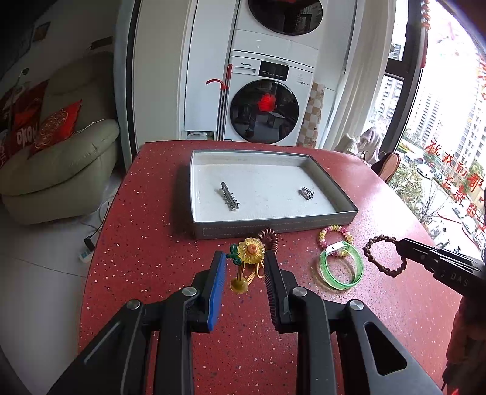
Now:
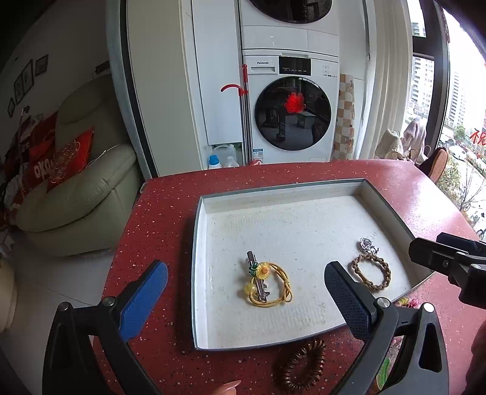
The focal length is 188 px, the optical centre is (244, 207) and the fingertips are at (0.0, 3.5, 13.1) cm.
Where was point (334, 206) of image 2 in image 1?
[285, 169]
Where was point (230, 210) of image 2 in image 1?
[210, 164]
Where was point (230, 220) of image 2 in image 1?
[211, 168]
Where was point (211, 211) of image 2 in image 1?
[197, 163]
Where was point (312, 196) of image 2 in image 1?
[270, 162]
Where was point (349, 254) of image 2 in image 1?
[292, 194]
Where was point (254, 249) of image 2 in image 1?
[226, 183]
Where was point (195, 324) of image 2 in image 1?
[192, 210]
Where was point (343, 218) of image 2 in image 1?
[290, 176]
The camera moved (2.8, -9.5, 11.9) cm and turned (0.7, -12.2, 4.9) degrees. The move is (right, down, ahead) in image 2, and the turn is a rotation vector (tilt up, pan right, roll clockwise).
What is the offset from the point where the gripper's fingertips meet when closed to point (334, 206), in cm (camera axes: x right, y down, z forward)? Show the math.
Same point in image 1: (285, 169)
Lens distortion: small
With the camera's turn undone = (285, 169) rotated by (-0.7, 12.2, -4.9) degrees = (326, 163)
Parallax in y = 163 − 206 = -43 px
Pixels from centre = 163 − 207 = -44 px
Depth = (focal length × move down − pixels from centre × move ahead) / parallax = (188 × (-9.5) − (-44) × 11.9) / (-43) = (-1786 − (-523.6)) / (-43) = -1262.4 / (-43) = 29.4 cm
Right of the camera ≈ 15.2 cm
Down from the camera ≈ -0.2 cm
Offset = (right, down, depth) − fingertips = (15.2, -0.2, 29.4) − (0.0, 3.5, 13.1) = (15.2, -3.7, 16.3) cm
Between the fingers? no
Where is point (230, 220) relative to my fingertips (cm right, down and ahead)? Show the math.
Same point in image 1: (211, 168)
Lens distortion: small
With the camera's turn undone = (211, 168) rotated by (-0.7, 12.2, -4.9) degrees = (248, 172)
Parallax in y = 172 − 220 = -48 px
Pixels from centre = 172 − 207 = -35 px
Depth = (focal length × move down − pixels from centre × move ahead) / parallax = (188 × (-9.5) − (-35) × 11.9) / (-48) = (-1786 − (-416.5)) / (-48) = -1369.5 / (-48) = 28.5 cm
Right of the camera ≈ -2.3 cm
Down from the camera ≈ 1.9 cm
Offset = (right, down, depth) − fingertips = (-2.3, 1.9, 28.5) − (0.0, 3.5, 13.1) = (-2.3, -1.6, 15.4) cm
Between the fingers? no
